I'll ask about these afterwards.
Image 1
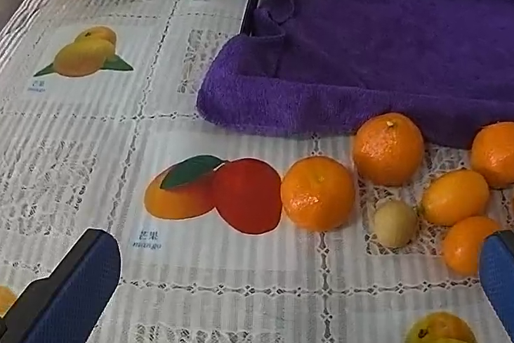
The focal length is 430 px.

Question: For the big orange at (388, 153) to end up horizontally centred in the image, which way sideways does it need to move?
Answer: Left.

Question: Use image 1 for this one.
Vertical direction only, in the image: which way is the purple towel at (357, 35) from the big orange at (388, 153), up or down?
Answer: Up.

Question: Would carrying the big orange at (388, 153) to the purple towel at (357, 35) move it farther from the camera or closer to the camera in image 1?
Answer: Farther.

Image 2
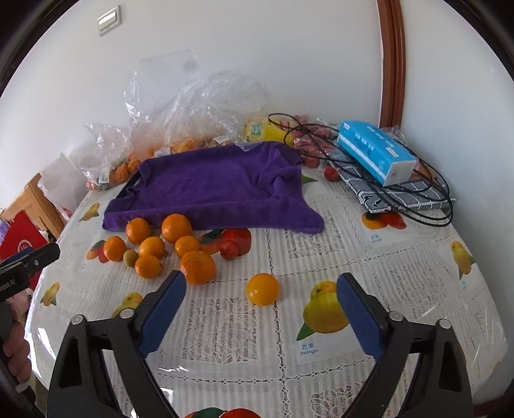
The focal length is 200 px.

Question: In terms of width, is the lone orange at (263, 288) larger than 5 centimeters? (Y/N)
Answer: N.

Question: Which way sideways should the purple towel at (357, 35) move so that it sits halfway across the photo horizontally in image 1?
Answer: Left.

